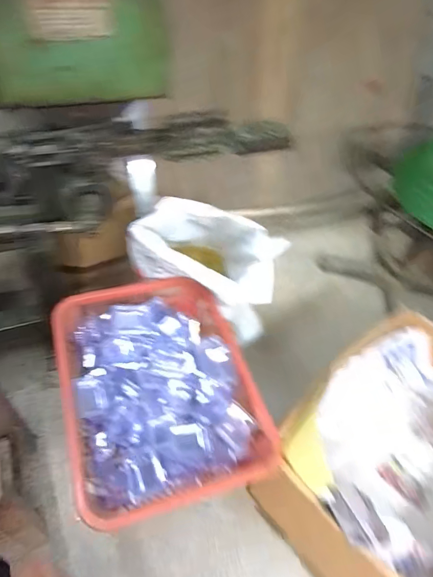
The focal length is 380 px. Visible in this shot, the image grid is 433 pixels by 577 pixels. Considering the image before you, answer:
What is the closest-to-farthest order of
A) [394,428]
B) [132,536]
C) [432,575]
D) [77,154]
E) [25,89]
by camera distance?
[25,89] → [77,154] → [432,575] → [132,536] → [394,428]

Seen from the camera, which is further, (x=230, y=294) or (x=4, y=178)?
(x=230, y=294)

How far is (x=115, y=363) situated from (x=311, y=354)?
84.6 cm

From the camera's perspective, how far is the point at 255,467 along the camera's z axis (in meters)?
0.76

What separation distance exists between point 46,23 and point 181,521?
3.648ft

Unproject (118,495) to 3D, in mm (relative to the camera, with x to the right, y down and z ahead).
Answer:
(-197, 390, 770)

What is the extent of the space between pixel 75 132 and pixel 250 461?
71.3cm

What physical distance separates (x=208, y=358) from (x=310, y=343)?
2.358ft

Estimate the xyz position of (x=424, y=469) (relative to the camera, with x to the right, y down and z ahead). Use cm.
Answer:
(48.9, 41.8, 102.1)

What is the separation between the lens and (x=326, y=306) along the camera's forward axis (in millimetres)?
1570

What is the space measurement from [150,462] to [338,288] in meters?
1.09

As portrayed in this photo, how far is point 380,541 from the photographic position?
27.57 inches

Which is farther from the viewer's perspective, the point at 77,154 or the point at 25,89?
the point at 77,154

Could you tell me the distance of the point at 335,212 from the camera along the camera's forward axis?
5.796ft

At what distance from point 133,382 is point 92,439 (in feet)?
0.46

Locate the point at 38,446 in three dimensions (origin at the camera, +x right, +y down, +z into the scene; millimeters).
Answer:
(-476, 402, 1006)

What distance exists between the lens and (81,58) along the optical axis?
591 mm

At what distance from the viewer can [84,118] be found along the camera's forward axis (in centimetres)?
68.0

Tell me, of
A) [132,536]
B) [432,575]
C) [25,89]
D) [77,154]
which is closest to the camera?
[25,89]

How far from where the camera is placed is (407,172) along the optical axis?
1.41m

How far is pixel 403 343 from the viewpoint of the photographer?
119.9 centimetres

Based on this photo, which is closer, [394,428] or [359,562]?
[359,562]

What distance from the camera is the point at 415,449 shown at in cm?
105.3
